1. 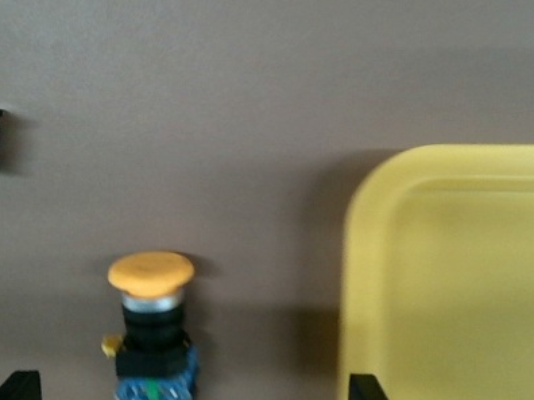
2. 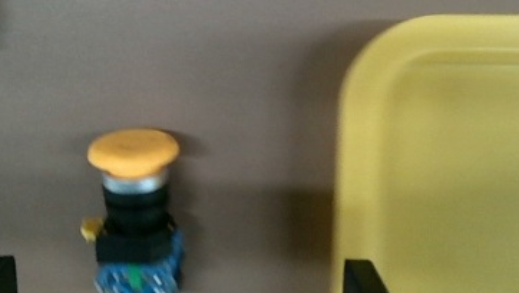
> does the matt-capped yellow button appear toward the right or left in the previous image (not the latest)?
Left
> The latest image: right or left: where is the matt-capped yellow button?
Left
